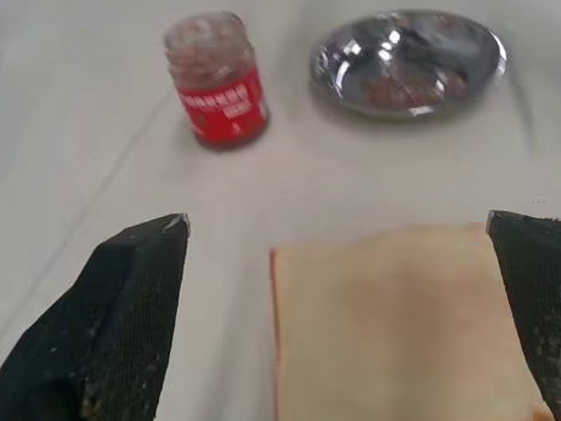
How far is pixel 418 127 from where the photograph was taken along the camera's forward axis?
335 millimetres

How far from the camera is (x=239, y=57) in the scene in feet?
1.022

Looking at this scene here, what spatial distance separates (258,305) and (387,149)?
0.144m

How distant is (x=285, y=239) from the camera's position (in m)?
0.280

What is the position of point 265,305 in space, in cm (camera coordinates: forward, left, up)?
(24.9, 0.7, -4.8)

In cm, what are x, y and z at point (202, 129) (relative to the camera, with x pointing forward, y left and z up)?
(34.0, 5.5, 5.7)

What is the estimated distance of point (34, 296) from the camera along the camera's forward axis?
28.6cm

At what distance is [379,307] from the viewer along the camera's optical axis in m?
0.232

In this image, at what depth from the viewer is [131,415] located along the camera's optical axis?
0.232 ft

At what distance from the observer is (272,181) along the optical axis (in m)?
0.323

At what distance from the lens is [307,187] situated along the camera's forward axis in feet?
1.025

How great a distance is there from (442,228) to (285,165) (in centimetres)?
11.8

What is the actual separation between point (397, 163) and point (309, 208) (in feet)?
0.225

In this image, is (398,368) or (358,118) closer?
(398,368)

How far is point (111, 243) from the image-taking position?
8.1 centimetres

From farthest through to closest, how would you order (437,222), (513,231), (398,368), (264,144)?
(264,144) → (437,222) → (398,368) → (513,231)

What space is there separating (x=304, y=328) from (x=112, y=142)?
23.6 cm

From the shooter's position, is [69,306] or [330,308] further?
[330,308]

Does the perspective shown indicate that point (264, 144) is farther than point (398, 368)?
Yes

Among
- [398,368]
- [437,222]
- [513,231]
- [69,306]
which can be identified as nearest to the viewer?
[69,306]

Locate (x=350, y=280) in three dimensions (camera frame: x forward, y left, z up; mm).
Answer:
(247, -36, -36)

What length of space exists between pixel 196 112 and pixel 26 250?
141mm

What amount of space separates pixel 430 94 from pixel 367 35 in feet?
0.302
